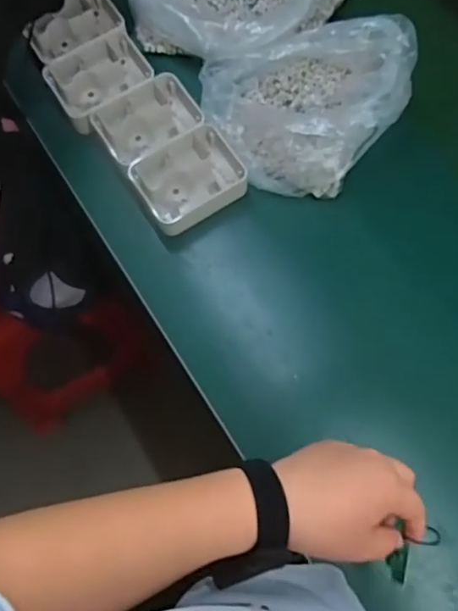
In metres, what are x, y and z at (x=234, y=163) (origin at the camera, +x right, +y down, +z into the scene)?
(0.008, -0.181, 0.751)

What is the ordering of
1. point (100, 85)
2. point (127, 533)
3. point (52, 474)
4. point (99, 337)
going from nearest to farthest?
point (127, 533), point (100, 85), point (99, 337), point (52, 474)

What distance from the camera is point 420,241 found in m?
0.719

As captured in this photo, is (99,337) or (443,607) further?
(99,337)

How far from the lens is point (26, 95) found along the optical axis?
79.3 cm

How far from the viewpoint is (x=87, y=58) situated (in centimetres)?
79.6

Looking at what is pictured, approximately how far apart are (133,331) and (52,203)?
1.034 ft

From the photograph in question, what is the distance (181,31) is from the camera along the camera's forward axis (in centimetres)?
77.7

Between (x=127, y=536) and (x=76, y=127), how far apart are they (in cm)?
55.6

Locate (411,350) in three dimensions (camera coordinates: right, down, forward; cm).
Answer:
(22.7, 5.6, 72.1)

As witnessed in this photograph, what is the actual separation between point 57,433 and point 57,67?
39.47 inches

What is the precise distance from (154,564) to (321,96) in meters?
0.617

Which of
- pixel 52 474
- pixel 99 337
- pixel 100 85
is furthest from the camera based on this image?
pixel 52 474

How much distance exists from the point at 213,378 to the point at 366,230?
10.53 inches

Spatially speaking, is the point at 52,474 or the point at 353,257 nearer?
the point at 353,257

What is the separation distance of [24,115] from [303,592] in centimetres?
68.0

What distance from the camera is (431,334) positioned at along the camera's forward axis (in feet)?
2.353

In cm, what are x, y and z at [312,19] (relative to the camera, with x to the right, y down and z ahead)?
(11.6, -39.3, 80.3)

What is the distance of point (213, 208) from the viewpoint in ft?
2.416

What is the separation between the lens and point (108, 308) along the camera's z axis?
43.63 inches

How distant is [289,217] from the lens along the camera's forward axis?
29.47 inches

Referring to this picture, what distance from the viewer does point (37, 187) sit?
0.856m

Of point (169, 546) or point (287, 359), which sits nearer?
point (169, 546)
